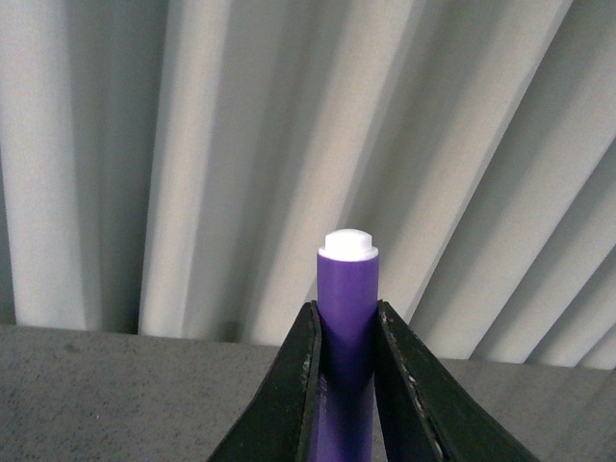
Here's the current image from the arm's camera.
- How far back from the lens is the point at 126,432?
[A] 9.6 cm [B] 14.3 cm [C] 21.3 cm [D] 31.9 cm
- D
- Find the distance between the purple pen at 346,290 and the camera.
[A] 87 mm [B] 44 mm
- A
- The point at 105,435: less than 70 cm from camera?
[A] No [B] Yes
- B
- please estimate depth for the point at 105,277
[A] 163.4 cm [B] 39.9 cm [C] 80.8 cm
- B
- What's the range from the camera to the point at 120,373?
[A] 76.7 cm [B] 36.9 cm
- B
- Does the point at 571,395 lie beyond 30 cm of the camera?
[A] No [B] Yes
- B
